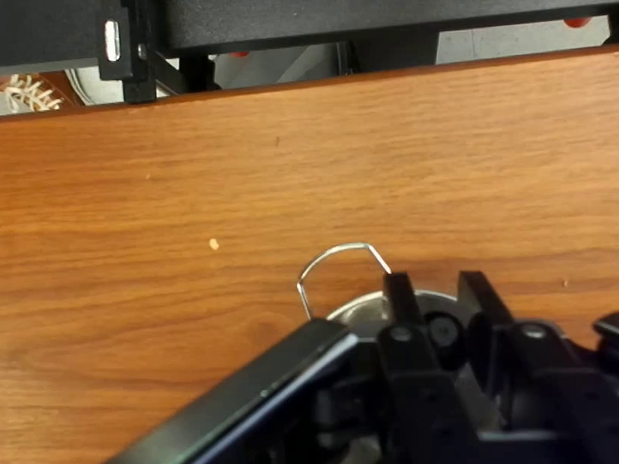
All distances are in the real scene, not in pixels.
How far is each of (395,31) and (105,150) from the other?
16.7 cm

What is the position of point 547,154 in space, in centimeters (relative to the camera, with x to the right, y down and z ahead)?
(11.4, -3.8, 26.1)

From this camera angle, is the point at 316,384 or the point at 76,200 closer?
the point at 316,384

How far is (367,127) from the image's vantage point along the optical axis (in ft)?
0.913

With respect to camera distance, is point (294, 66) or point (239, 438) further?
point (294, 66)

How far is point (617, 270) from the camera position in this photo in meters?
0.254

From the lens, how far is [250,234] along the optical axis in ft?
0.953

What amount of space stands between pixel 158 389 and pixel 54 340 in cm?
6.5

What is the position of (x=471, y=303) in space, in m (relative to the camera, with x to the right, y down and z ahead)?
(0.046, 0.020, 0.154)

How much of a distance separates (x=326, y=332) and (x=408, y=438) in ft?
0.127

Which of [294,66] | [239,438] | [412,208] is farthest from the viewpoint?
[294,66]

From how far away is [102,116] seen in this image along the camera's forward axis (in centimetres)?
30.6

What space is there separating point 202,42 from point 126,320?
6.20 inches

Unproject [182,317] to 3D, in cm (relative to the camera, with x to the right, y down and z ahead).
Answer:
(-6.7, 4.5, 29.7)

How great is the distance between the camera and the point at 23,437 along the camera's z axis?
0.313 m

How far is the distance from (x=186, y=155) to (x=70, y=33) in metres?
0.105

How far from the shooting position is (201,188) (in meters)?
0.296

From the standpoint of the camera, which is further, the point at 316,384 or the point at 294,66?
the point at 294,66

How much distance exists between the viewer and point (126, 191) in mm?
304

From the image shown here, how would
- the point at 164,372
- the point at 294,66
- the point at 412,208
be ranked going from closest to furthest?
the point at 412,208
the point at 164,372
the point at 294,66

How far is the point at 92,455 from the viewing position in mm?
305

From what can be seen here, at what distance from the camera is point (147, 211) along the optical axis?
302mm

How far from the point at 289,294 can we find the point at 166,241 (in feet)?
0.235
